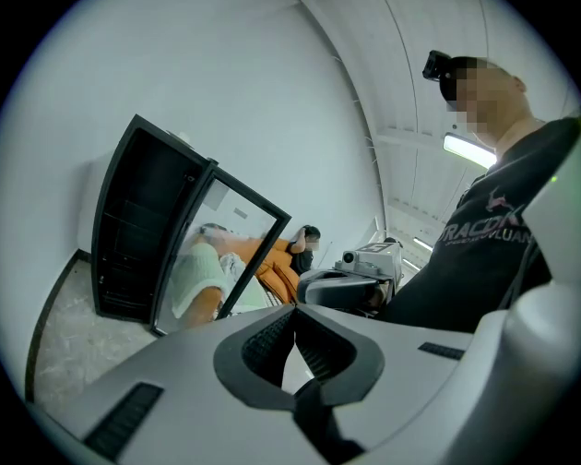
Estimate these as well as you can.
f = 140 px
which one is more distant the surface at (318, 216) or the surface at (183, 256) Answer: The surface at (318, 216), I'd say.
Quick sanity check: the surface at (363, 298) more than 8.2 centimetres out from the camera? Yes or no? Answer: Yes.
What depth would a depth sensor at the camera report for the surface at (264, 234), in cm? Answer: Looks like 56.7 centimetres.
Check whether the distance from the camera to the surface at (370, 324) is below 10 centimetres. Yes or no? Answer: Yes.
